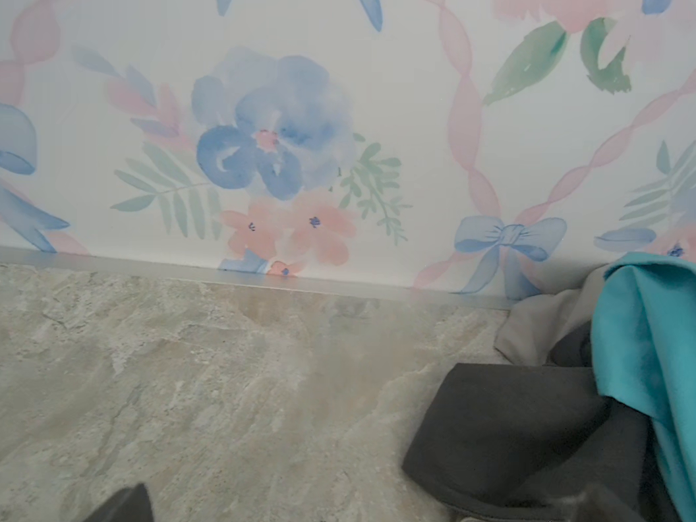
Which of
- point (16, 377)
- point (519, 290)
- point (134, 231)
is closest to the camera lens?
point (16, 377)

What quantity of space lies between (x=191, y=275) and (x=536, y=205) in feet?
1.292

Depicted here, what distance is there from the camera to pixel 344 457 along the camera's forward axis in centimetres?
35.4

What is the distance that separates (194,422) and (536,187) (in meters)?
0.416

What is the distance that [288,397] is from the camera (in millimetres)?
383

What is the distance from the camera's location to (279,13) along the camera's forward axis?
365 mm

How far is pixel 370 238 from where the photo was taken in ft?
1.669

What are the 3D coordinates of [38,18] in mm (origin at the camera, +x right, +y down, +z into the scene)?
(-238, -175, 347)

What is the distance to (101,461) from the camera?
1.030ft

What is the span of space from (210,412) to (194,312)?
0.105m

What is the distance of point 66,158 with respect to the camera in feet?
1.353

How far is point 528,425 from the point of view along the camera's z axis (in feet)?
1.142

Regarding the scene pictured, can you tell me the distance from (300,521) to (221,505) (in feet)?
0.184

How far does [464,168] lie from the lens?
47.2 centimetres

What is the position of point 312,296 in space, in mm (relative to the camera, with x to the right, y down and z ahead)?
(-38, 37, 480)

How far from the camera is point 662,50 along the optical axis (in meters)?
0.423

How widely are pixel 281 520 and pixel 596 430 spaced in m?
0.244

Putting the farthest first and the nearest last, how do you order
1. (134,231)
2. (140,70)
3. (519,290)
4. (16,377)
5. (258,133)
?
(519,290) → (134,231) → (258,133) → (140,70) → (16,377)

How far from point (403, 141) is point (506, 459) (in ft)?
0.936

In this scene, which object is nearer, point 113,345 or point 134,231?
point 113,345

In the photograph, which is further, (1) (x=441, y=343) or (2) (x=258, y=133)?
(1) (x=441, y=343)

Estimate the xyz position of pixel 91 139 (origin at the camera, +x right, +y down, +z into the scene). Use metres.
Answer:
(-0.231, -0.102, 0.406)

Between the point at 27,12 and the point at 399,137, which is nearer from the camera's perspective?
the point at 27,12
